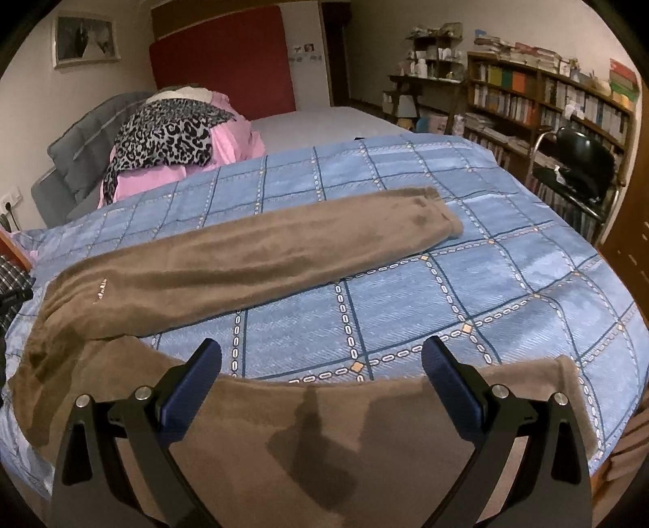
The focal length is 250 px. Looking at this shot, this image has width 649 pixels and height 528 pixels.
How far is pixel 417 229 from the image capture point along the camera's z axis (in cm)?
36.8

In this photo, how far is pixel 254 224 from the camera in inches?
17.10

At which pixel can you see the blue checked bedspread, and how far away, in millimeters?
(467, 301), 270 millimeters

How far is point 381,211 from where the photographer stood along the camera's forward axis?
1.371 ft

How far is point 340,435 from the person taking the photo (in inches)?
6.74

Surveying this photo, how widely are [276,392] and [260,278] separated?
0.542ft

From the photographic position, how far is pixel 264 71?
7.920ft

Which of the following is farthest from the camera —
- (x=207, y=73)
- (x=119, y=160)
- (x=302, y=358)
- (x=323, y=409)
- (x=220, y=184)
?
(x=207, y=73)

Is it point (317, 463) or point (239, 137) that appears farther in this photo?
point (239, 137)

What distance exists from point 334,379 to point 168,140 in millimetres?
1080

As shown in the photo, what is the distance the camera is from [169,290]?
0.332 m

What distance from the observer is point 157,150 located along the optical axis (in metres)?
0.799

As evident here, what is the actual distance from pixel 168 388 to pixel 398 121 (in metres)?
3.556

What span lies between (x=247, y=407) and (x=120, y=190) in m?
1.124

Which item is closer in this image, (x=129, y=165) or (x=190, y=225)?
(x=190, y=225)

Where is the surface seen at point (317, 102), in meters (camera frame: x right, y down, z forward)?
(-0.053, -2.491, 3.157)

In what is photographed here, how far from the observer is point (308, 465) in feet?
0.508

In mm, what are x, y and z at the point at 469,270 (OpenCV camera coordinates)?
(206, 2, 304)
